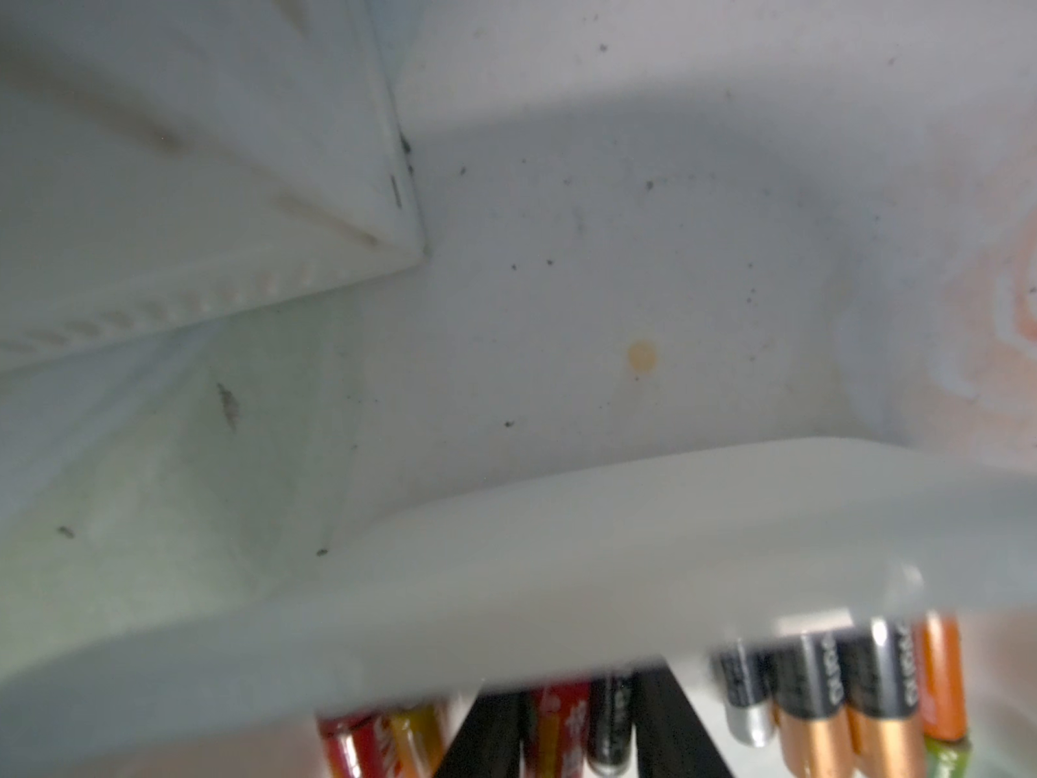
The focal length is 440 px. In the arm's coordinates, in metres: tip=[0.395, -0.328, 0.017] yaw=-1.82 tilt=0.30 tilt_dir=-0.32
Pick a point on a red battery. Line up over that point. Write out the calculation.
Red battery: at (560, 701)
Spot straight below the gripper: (580, 659)
Offset right in the picture ~ -0.004 m
Offset up in the picture ~ 0.003 m
Picture right, in the arm's axes = (cos(yaw), sin(yaw)) = (cos(-1.82), sin(-1.82)) = (-0.247, -0.969)
Picture up, in the arm's axes = (-sin(yaw), cos(yaw)) = (0.969, -0.247)
Move = offset right * picture right + offset up * picture up = -0.004 * (-0.247, -0.969) + 0.003 * (0.969, -0.247) = (0.004, 0.003) m
Goal = tip + move = (0.395, -0.328) + (0.004, 0.003) = (0.399, -0.325) m
Length of the move = sqrt(0.004**2 + 0.003**2) = 0.005 m
Already lined up (within 0.02 m)? 0.005 < 0.02, so yes
